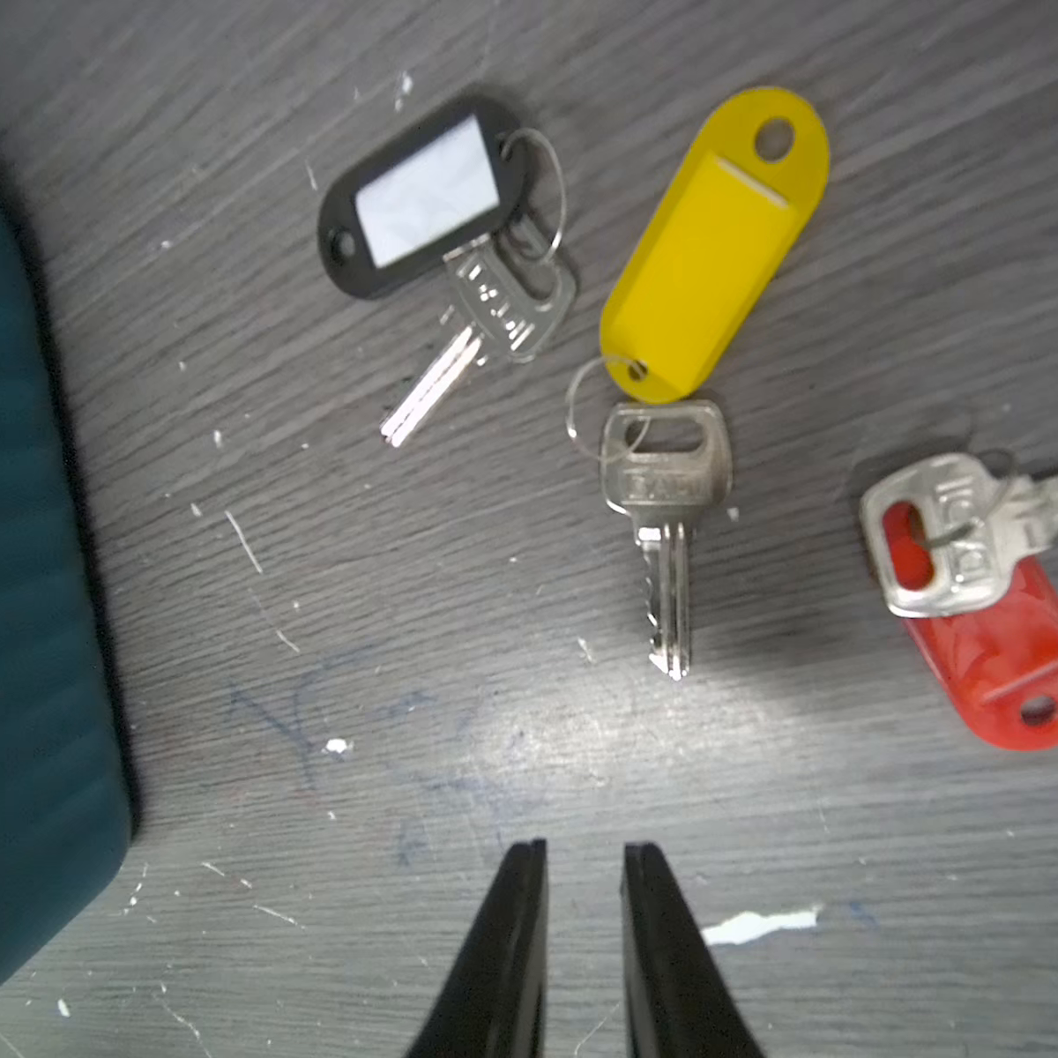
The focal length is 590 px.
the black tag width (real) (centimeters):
2.2
